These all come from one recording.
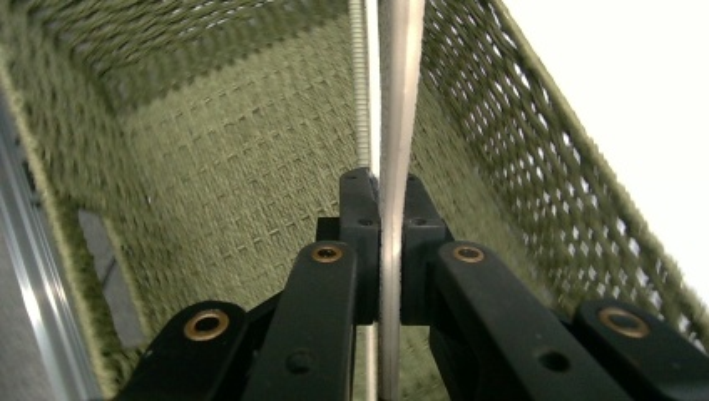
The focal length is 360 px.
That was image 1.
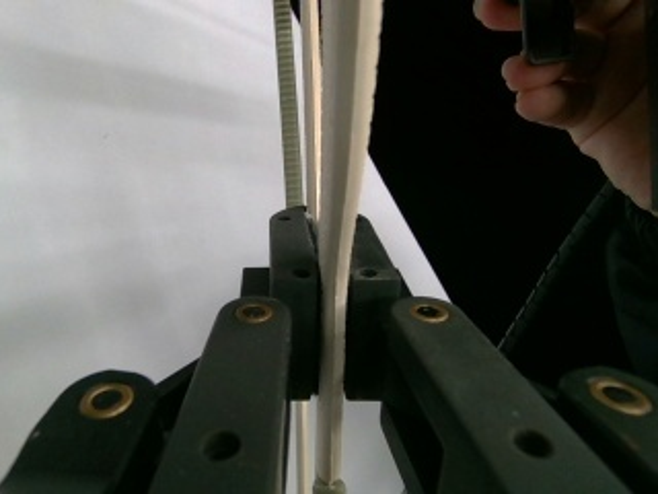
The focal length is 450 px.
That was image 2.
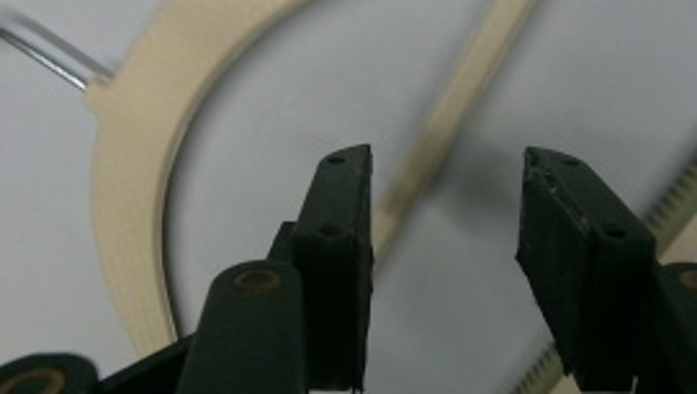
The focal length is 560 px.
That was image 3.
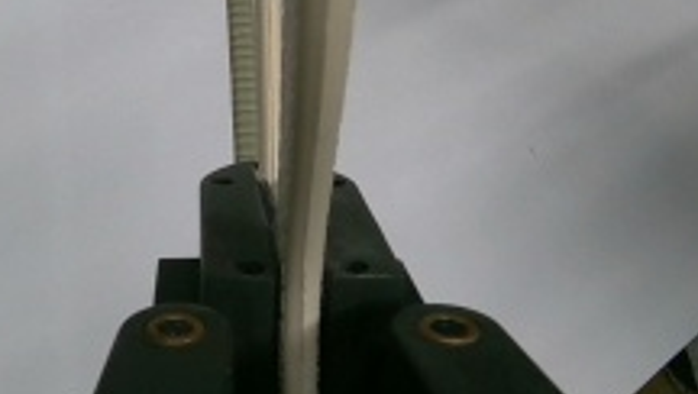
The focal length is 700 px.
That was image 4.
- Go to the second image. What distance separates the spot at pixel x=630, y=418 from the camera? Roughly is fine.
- 0.06 m
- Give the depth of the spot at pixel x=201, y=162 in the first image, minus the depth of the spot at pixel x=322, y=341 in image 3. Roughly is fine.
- 0.21 m
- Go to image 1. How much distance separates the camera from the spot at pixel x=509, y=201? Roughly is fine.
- 0.28 m
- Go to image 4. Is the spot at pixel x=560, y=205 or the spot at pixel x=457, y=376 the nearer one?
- The spot at pixel x=457, y=376
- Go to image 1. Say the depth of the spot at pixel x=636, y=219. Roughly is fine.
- 0.17 m
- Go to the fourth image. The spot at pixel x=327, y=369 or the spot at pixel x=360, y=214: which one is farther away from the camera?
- The spot at pixel x=360, y=214
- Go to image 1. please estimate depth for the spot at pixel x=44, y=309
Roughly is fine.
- 0.26 m
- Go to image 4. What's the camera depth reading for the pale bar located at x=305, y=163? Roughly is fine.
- 0.07 m
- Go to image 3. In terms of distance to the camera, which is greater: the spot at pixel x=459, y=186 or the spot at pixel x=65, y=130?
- The spot at pixel x=65, y=130
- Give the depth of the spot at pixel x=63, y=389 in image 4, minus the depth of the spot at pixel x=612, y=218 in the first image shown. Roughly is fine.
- 0.05 m
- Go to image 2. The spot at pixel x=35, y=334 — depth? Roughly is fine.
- 0.13 m
